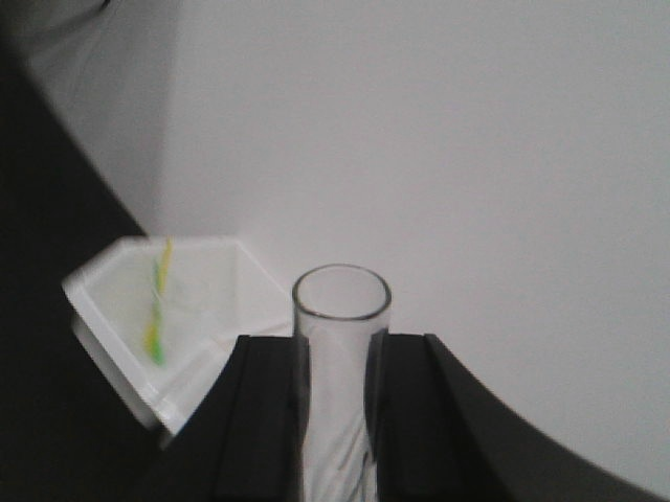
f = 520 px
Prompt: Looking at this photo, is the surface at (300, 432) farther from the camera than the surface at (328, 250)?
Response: no

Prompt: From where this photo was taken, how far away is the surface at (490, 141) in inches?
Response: Somewhere near 23 in.

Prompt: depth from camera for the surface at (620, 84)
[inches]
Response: 21 in or so.

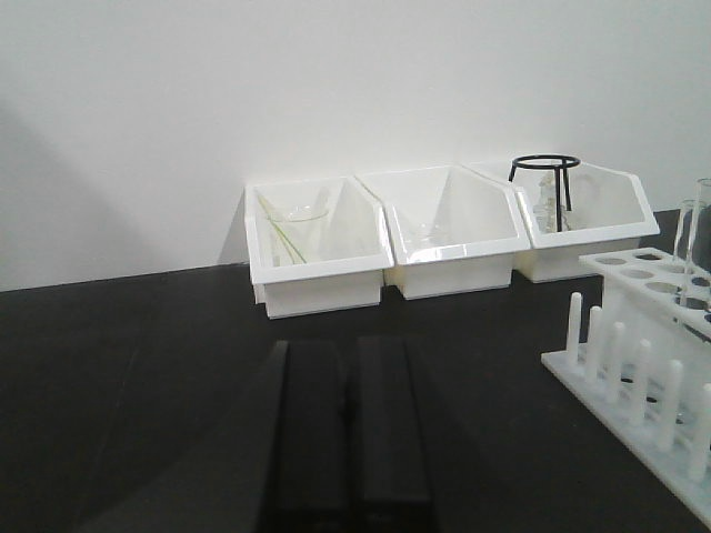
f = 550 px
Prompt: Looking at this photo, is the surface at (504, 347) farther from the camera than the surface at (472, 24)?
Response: no

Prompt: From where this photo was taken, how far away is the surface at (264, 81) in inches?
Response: Somewhere near 29 in.

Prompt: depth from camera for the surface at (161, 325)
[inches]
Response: 24 in or so.

